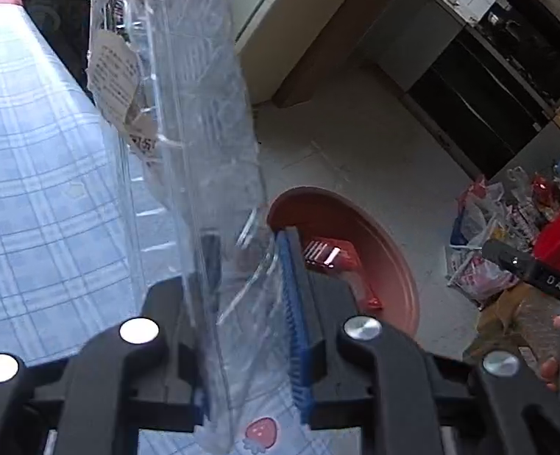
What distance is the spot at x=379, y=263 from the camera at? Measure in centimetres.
68.2 cm
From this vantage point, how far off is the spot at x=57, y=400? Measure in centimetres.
6.5 cm
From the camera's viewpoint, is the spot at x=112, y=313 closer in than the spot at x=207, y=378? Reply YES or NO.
NO
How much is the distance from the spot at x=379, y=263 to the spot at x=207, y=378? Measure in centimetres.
62.6 cm
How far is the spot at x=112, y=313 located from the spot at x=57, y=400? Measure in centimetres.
28.0 cm
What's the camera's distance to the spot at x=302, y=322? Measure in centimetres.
8.4 cm
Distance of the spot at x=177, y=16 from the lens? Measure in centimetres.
8.0 cm
